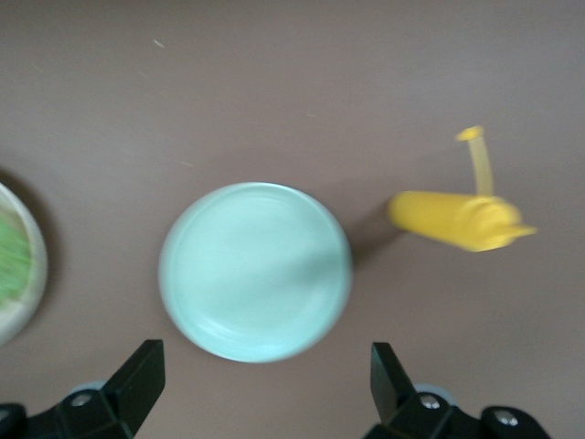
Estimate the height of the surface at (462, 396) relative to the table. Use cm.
0.0

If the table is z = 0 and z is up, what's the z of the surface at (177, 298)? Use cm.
2.0

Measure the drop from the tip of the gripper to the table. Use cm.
24.5

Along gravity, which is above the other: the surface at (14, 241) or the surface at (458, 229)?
surface at (458, 229)

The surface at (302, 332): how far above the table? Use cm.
2.0

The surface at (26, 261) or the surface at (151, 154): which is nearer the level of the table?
surface at (151, 154)

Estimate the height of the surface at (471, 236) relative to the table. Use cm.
14.6

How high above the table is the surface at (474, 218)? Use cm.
14.6

